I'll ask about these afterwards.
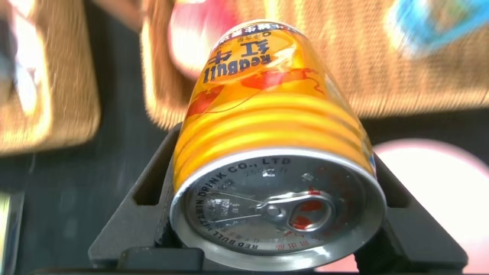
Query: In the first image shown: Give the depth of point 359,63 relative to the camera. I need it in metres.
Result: 0.253 m
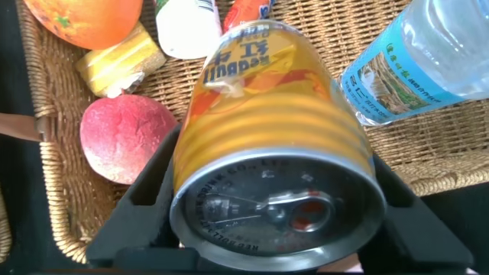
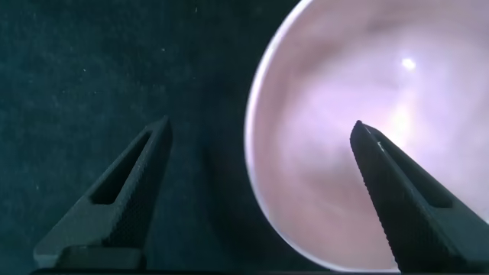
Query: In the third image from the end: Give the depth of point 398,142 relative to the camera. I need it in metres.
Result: 0.254 m
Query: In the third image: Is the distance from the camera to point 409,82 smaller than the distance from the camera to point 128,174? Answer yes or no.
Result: no
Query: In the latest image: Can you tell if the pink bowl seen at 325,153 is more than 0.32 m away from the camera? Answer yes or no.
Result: no
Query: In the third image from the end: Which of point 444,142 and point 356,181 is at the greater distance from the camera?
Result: point 444,142
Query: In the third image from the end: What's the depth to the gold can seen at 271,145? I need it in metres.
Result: 0.063 m
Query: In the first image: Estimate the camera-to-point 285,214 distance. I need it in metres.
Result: 0.078 m
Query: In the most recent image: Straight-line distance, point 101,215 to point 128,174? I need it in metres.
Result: 0.020 m
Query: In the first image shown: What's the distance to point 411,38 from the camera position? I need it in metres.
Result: 0.226 m
